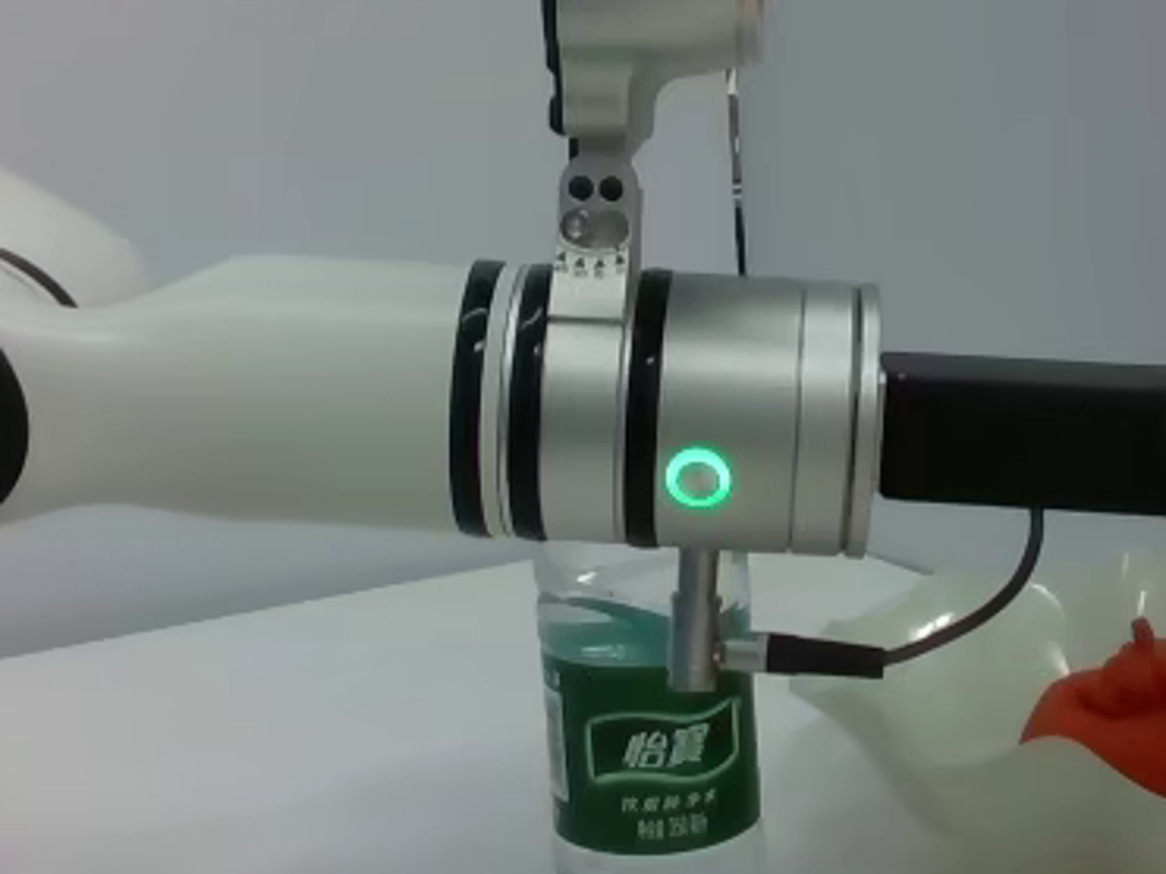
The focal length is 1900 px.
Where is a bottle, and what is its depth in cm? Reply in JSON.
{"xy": [649, 765], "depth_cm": 51.0}
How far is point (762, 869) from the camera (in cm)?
54.3
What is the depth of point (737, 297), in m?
0.40
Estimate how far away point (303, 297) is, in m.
0.40
